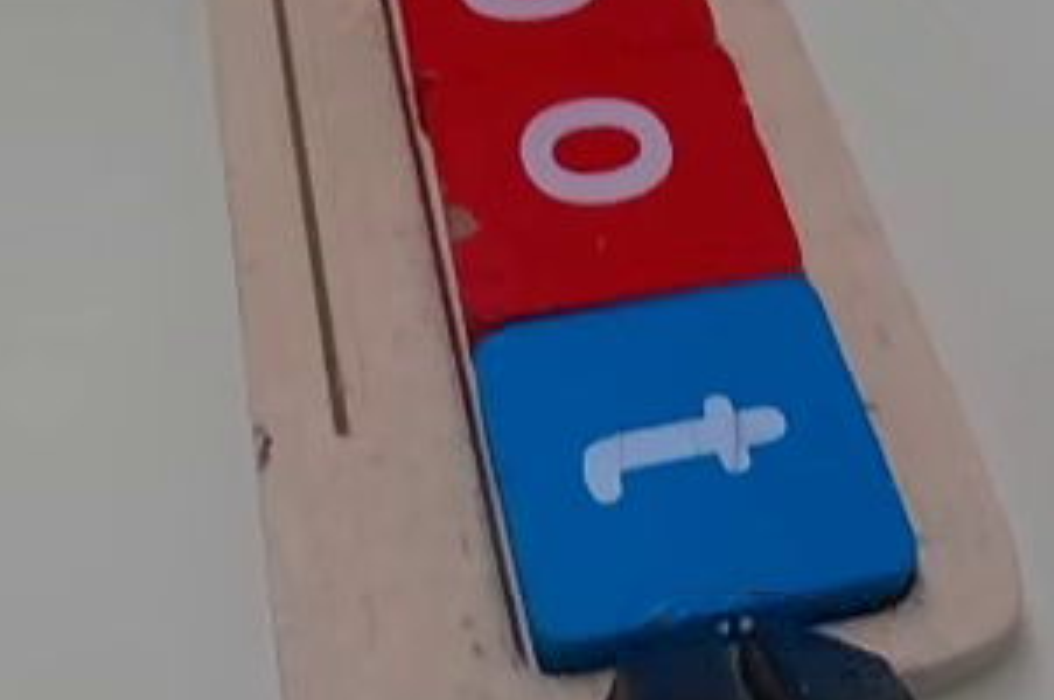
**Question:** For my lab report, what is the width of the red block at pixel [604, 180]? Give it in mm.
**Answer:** 32 mm

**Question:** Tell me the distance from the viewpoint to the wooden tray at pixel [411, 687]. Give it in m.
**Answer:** 0.120 m

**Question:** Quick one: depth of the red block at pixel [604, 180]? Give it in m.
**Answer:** 0.137 m

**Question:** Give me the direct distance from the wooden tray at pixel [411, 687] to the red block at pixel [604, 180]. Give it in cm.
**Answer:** 5.4 cm

